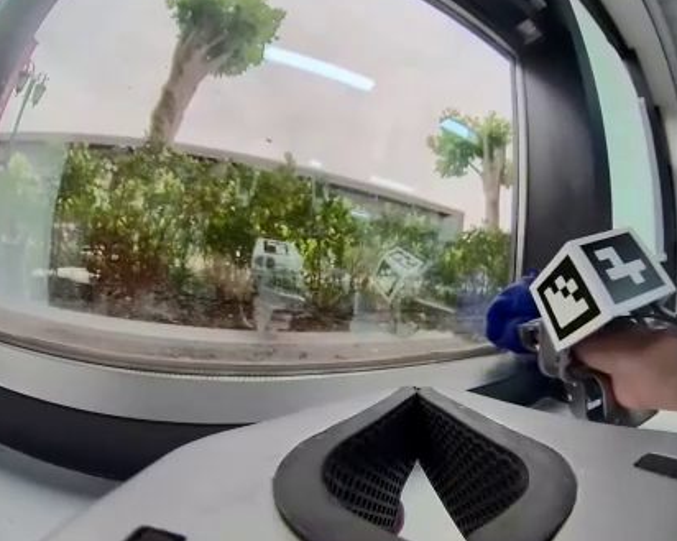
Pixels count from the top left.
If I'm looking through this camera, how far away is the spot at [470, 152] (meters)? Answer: 0.324 m
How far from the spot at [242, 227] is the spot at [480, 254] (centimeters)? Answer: 33.0 cm
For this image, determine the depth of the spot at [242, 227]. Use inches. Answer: 11.0 in
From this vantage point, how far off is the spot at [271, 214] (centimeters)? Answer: 28.4 cm
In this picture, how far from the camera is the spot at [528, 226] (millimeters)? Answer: 313 mm
